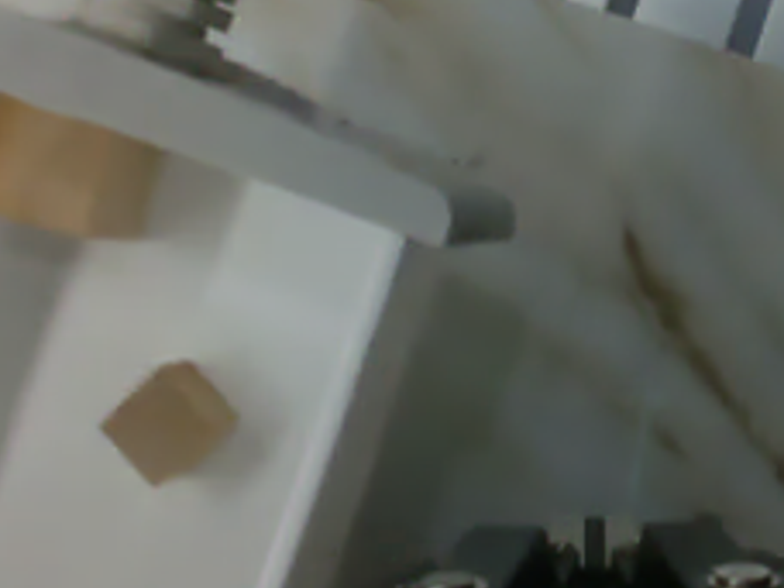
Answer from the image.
**What width must the gripper clear to close on the tiny tan wooden cube at (173, 421)? Tell me briefly.**
Something like 2.5 centimetres.

**The tiny tan wooden cube at (173, 421) is how far from the camera? Tell me briefly.**
About 36.9 centimetres.

